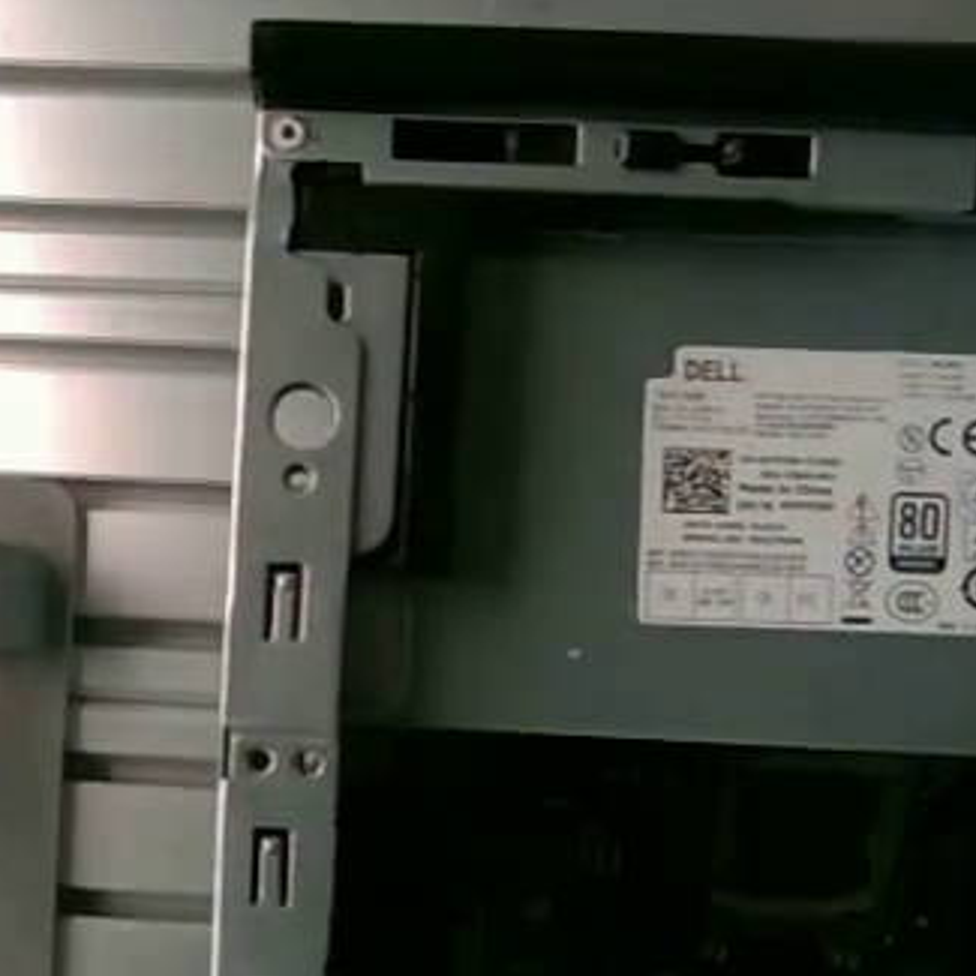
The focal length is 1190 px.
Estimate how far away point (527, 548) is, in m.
0.183
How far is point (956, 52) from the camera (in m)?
0.165
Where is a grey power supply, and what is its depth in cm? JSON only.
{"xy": [827, 497], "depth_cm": 18.1}
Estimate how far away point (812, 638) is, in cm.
18.2
